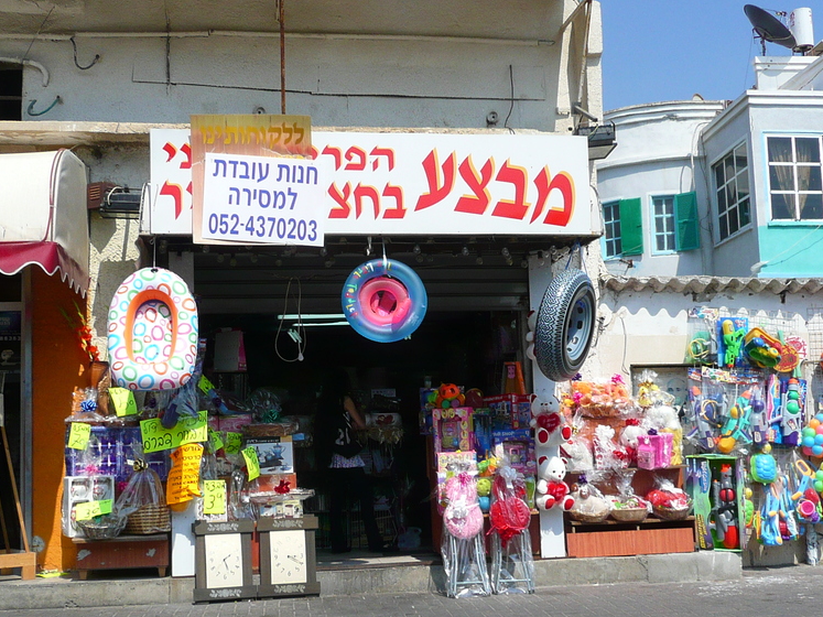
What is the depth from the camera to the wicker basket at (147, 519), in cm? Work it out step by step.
Edge pixels: (127, 522), (170, 517)
Physical size across the view: about 39.0 cm
Size in pixels = sqrt((170 - 127)^2 + (522 - 517)^2) = 43 px
Focal length: about 900 px
Distance from the camera = focal length * physical size / size in pixels = 900 * 39.0 / 43 = 816.3 cm
